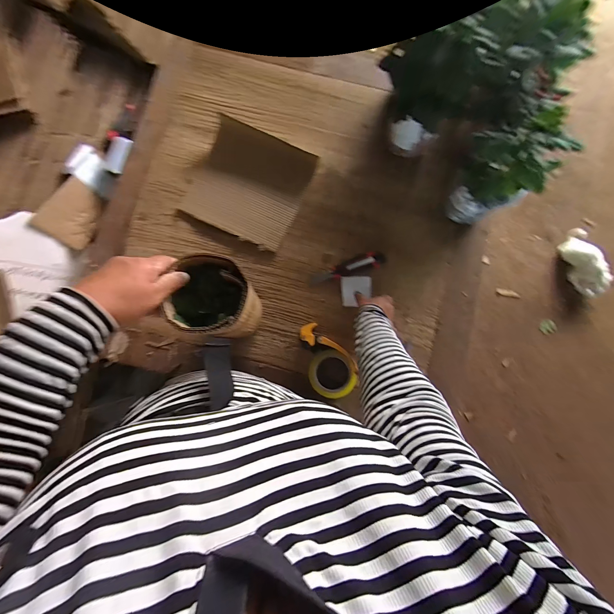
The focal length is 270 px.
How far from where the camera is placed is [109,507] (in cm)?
13.9

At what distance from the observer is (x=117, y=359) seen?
2.229 ft

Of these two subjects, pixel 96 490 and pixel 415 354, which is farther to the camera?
pixel 415 354

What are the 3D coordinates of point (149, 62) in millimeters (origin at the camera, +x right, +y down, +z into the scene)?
(-429, -663, 728)

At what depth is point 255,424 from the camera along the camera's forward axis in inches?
8.30

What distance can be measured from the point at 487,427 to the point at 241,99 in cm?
170.6

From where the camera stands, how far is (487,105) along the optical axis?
592 mm

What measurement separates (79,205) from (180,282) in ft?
2.054

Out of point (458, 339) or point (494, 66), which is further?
point (458, 339)

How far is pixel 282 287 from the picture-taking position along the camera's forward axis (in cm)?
68.7

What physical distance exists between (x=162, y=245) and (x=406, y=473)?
0.735 meters

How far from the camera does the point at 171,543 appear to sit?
13.1cm

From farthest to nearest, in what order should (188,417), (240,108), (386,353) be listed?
(240,108) > (386,353) > (188,417)

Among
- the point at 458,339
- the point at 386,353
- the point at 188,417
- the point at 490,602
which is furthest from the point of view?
the point at 458,339

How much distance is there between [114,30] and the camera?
662 millimetres

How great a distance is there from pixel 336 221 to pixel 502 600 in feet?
2.293

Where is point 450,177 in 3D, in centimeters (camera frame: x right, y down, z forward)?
(36.5, -32.8, 68.0)

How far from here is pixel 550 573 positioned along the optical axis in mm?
156

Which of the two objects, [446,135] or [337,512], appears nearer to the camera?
[337,512]

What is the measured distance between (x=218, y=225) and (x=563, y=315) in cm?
187.8

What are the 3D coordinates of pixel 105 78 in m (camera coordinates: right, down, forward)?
(-0.531, -0.602, 0.706)

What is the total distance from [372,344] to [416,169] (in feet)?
1.733

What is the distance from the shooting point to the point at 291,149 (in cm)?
67.0
